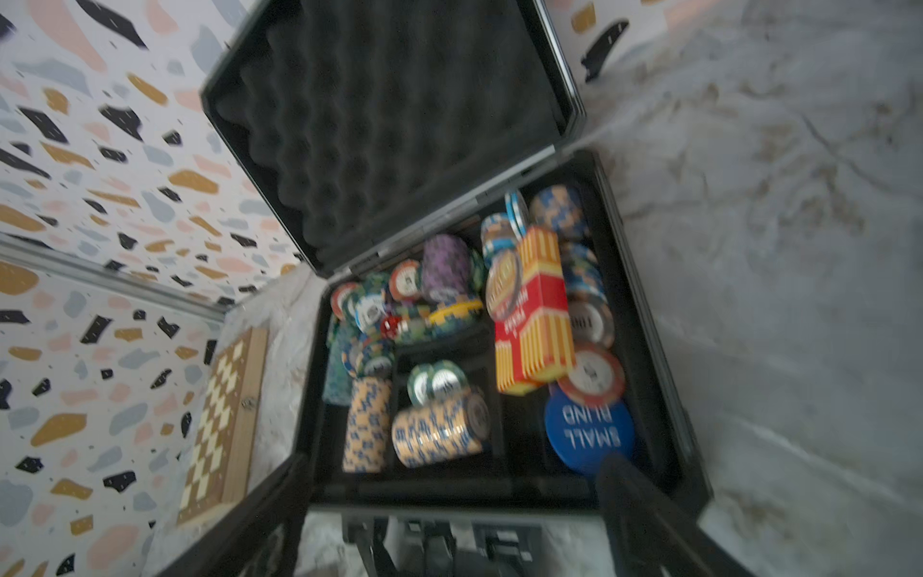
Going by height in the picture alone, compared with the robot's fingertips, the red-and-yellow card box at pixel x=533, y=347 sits higher.
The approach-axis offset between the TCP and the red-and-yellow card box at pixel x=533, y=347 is 9.5 centimeters.
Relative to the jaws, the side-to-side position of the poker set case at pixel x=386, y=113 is 6.4 centimeters left.
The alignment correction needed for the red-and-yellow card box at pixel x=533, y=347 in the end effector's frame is 4.6 centimeters right and 2.8 centimeters down.
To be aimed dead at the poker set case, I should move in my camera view up.
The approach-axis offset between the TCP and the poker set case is 26.1 centimeters.
